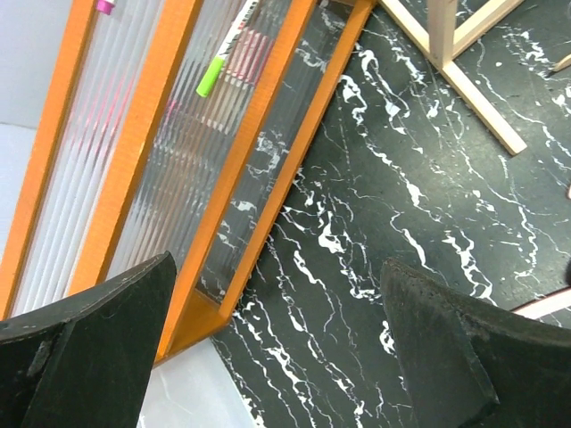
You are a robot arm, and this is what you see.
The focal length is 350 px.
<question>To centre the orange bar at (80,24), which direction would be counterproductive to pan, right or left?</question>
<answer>right</answer>
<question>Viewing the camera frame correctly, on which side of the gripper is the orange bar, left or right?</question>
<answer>left</answer>
